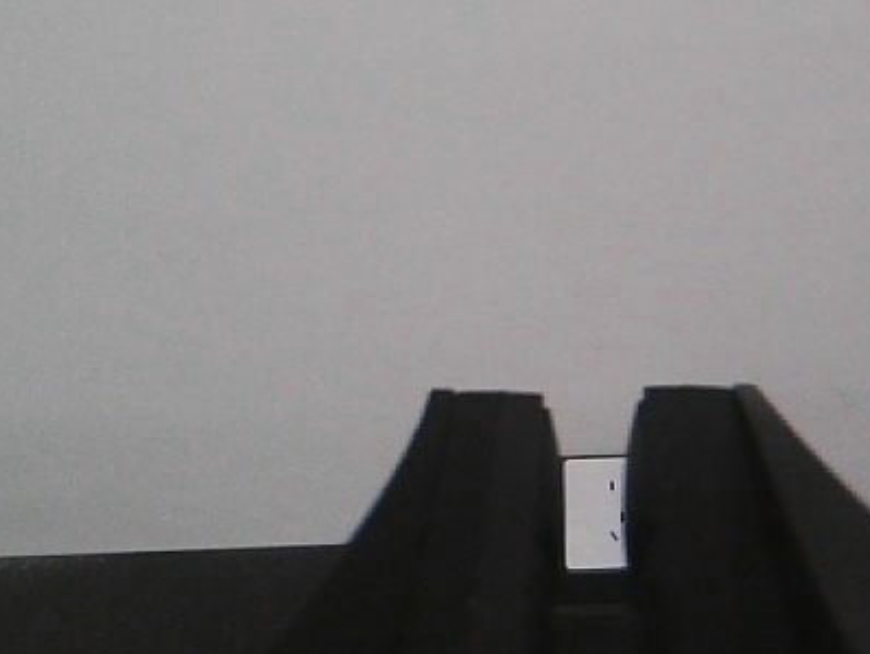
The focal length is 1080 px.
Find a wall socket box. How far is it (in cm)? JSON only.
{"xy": [593, 482], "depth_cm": 79.7}
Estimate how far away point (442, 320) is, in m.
0.81
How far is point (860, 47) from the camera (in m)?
0.78
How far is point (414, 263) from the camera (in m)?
0.80
